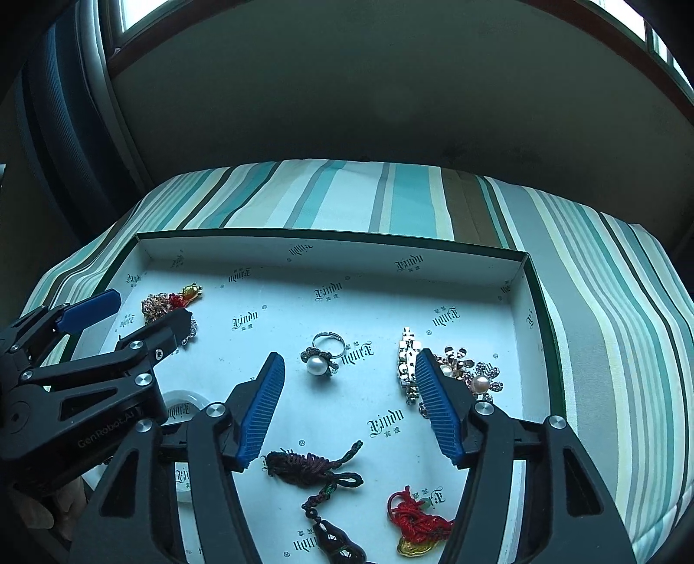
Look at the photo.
Input: distance from camera to the point at (306, 364)?
Output: 133 mm
Input: distance from camera to the point at (382, 268)?
Output: 173 mm
Input: distance from camera to the point at (329, 109)?
Output: 462 mm
Input: distance from camera to the point at (222, 109)?
Output: 466 mm
Input: distance from camera to the point at (367, 227)?
Output: 218 mm
